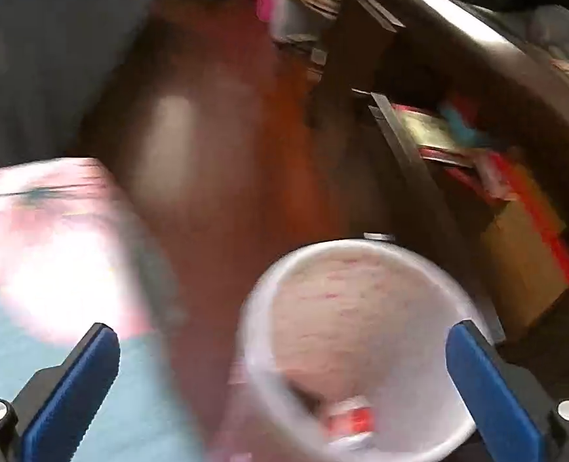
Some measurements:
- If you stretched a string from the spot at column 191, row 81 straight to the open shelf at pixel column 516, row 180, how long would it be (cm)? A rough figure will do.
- My estimate is 130 cm.
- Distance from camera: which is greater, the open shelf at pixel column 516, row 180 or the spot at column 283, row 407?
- The open shelf at pixel column 516, row 180 is farther.
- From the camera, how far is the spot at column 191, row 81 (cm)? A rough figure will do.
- Estimated at 146 cm.
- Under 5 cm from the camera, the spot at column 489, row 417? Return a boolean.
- false
